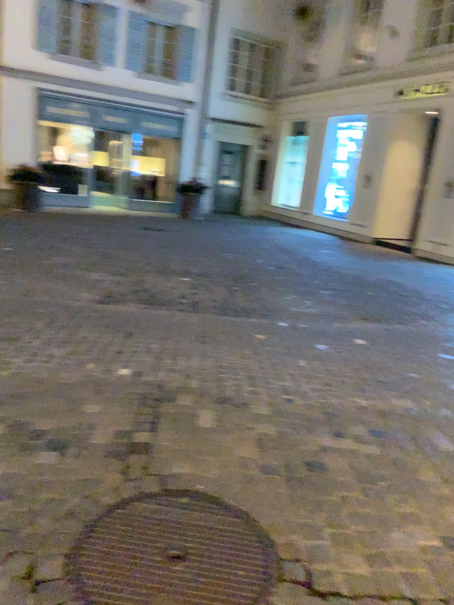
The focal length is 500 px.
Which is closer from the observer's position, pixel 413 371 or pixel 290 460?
pixel 290 460

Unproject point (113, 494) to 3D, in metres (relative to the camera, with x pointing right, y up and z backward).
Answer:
(-0.46, -0.81, -2.07)

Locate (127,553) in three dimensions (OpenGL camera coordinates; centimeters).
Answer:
(-35, -91, -177)

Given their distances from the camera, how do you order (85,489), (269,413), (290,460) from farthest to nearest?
(269,413) > (290,460) > (85,489)

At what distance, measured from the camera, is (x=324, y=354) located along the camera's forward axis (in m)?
3.88

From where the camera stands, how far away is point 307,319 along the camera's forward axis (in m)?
4.85

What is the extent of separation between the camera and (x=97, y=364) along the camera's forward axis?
3281 mm

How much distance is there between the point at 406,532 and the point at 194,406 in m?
1.27

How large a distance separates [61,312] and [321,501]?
291 cm

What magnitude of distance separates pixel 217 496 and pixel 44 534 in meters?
0.69

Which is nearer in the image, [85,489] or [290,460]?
[85,489]

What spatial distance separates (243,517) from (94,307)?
116 inches

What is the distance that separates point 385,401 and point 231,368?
1013 mm

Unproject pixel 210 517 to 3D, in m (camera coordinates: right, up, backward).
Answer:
(-0.06, -0.87, -1.98)

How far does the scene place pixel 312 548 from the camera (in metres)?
1.87

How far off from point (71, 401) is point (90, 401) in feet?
0.33

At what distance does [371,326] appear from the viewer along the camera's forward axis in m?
4.80

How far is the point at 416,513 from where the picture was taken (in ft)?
6.99

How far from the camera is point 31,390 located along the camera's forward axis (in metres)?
2.81

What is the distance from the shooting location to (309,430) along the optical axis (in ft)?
8.85

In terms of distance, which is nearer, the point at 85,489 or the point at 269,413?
the point at 85,489

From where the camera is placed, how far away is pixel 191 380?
10.4 feet

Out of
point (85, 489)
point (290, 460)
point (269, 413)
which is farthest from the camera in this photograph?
point (269, 413)
